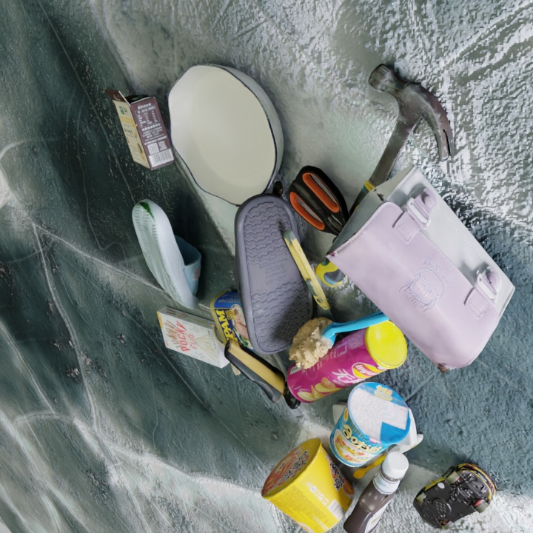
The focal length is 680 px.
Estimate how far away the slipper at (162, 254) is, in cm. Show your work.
Edge pixels: (131, 214), (197, 290)
True size across the view: about 17.2 cm
Size in the image = sqrt((197 - 131)^2 + (290 - 214)^2) = 101 px
Distance = focal length * true size / size in the image = 680 * 17.2 / 101 = 115.8 cm
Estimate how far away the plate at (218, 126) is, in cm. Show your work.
Edge pixels: (229, 67), (229, 203)
True size across the view: about 19.5 cm
Size in the image = 203 - 67 = 136 px
Distance = focal length * true size / size in the image = 680 * 19.5 / 136 = 97.5 cm
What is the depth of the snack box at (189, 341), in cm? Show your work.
Edge pixels: (157, 311), (228, 364)
True size across the view: about 16.8 cm
Size in the image = sqrt((228 - 157)^2 + (364 - 311)^2) = 89 px
Distance = focal length * true size / size in the image = 680 * 16.8 / 89 = 128.4 cm
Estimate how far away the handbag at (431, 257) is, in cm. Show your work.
Edge pixels: (361, 200), (493, 332)
True size across the view: about 21.2 cm
Size in the image = sqrt((493 - 361)^2 + (332 - 200)^2) = 187 px
Distance = focal length * true size / size in the image = 680 * 21.2 / 187 = 77.1 cm
